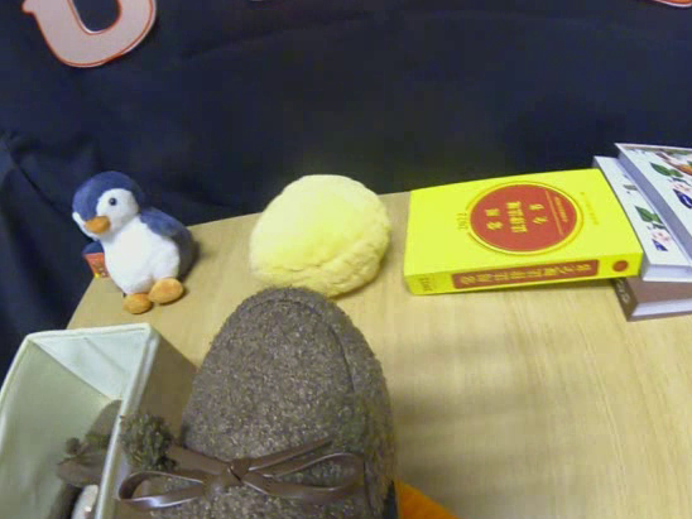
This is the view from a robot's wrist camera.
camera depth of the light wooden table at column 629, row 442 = 269 mm
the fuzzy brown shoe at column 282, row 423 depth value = 117 mm
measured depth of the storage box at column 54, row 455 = 302 mm
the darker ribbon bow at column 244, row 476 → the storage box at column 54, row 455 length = 372 mm
